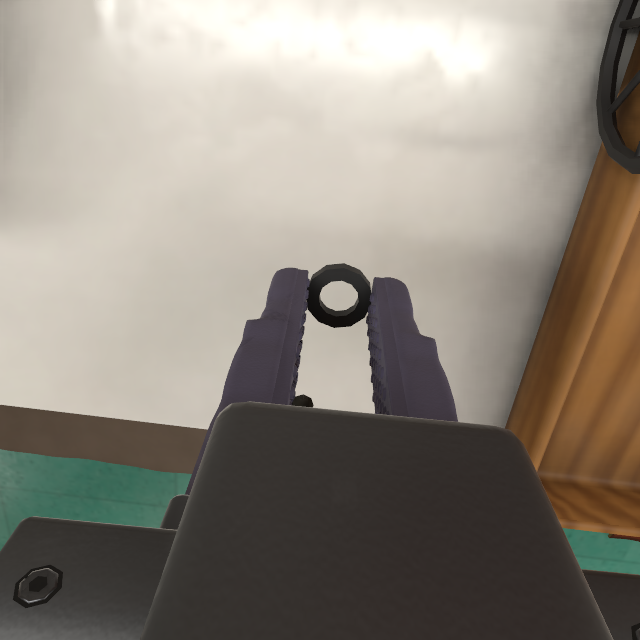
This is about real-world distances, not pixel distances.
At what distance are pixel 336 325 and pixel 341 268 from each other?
0.068 ft

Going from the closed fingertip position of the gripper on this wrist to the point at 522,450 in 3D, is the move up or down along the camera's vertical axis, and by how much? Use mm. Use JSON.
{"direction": "down", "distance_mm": 21}

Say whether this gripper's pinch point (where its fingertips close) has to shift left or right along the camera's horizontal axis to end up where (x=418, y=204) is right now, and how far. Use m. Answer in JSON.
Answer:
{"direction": "right", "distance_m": 0.051}

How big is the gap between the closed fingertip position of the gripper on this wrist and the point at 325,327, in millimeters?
163

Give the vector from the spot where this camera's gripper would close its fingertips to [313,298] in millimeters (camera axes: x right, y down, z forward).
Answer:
(-8, 1, -4)

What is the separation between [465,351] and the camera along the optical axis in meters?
0.333

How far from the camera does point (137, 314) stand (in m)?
0.333

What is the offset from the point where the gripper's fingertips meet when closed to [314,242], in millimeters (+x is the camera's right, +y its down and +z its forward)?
(-10, -39, 137)

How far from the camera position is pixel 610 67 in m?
0.248

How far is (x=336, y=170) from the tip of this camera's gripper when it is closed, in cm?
14.1

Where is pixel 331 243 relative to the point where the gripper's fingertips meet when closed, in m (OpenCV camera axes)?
(0.001, -0.039, 0.137)

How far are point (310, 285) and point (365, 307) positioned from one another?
0.020m

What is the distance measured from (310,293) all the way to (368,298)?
0.062 feet

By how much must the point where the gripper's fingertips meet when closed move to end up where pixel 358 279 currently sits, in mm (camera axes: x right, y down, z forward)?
(6, -5, -8)

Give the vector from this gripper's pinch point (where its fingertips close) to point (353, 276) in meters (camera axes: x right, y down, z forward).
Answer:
(0.004, -0.006, -0.009)

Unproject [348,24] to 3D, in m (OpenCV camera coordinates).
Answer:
(0.015, -0.151, 0.255)

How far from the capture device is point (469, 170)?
0.283 meters

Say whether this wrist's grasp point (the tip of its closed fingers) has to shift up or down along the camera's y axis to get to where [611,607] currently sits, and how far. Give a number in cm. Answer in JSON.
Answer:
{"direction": "down", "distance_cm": 4.1}

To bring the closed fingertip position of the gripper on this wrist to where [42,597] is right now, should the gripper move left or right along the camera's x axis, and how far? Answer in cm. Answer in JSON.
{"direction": "left", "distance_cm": 3.6}

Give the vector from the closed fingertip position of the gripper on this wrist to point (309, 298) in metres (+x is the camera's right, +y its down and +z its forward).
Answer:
(-0.010, 0.001, -0.004)
